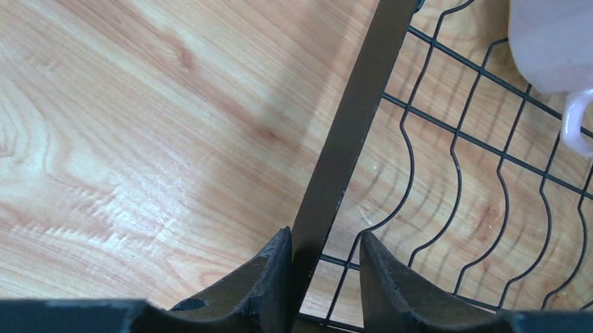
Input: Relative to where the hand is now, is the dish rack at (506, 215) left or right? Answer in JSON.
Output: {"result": "right"}
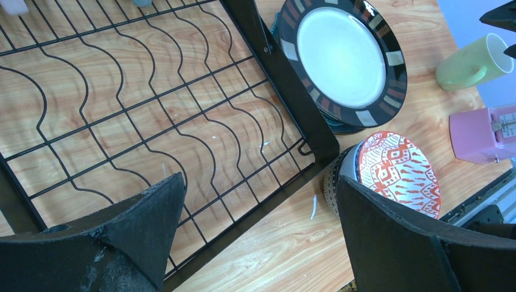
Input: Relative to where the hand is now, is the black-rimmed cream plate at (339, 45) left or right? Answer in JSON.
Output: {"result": "right"}
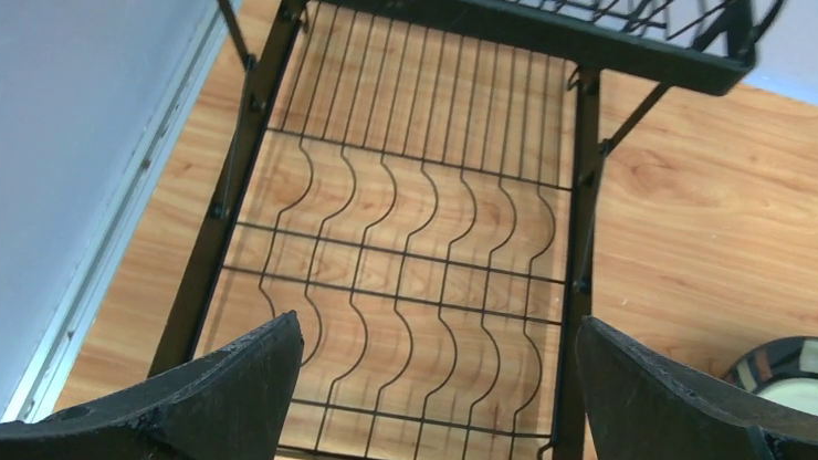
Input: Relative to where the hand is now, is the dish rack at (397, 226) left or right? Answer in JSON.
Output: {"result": "left"}
